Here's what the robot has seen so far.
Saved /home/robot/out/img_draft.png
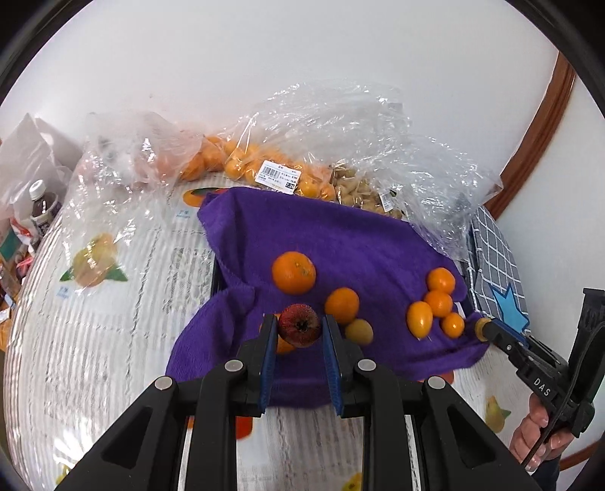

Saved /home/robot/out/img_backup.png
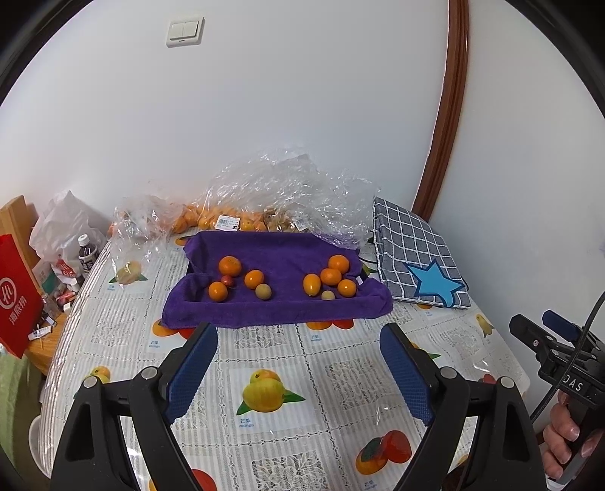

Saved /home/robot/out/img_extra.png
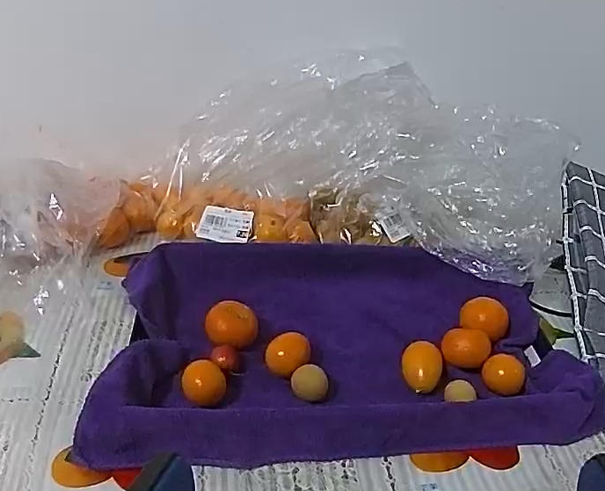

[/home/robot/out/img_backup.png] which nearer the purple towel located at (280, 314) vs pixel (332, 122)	purple towel located at (280, 314)
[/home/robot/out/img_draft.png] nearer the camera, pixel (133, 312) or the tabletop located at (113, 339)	tabletop located at (113, 339)
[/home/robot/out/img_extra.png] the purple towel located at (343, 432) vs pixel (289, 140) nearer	purple towel located at (343, 432)
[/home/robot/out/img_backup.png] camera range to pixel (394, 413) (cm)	24.9
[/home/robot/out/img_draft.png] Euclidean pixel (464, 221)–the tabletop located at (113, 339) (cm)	50.1
